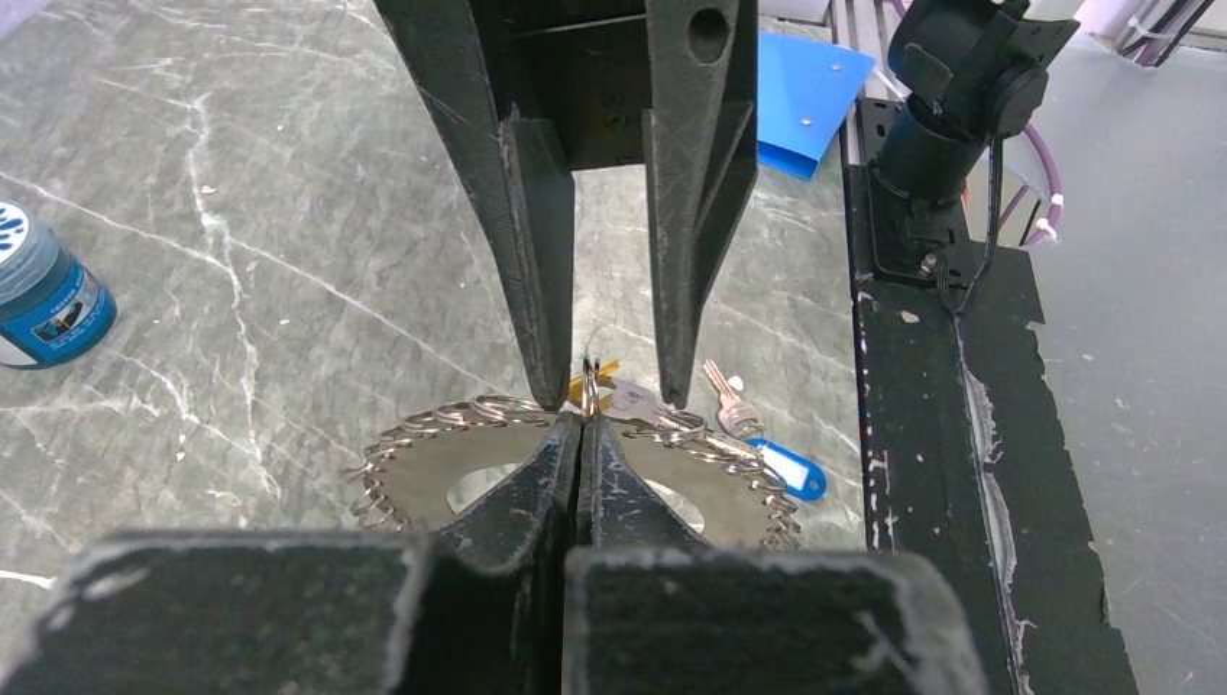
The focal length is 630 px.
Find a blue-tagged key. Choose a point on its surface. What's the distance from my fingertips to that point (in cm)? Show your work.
Where the fingertips would meet: at (586, 425), depth: about 14.9 cm
Blue-tagged key: at (803, 478), depth: about 33.5 cm
Ahead = object depth - fingertip depth = 33.5 - 14.9 = 18.6 cm
Right of the fingertips: about 10.9 cm
Down from the fingertips: about 5.1 cm
Distance = sqrt(ahead^2 + right^2 + down^2) = sqrt(18.6^2 + 10.9^2 + 5.1^2) = 22.2 cm
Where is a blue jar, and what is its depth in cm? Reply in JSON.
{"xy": [57, 304], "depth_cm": 33.2}
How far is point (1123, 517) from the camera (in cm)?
33.1
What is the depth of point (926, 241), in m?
0.43
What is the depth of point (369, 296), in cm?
39.0
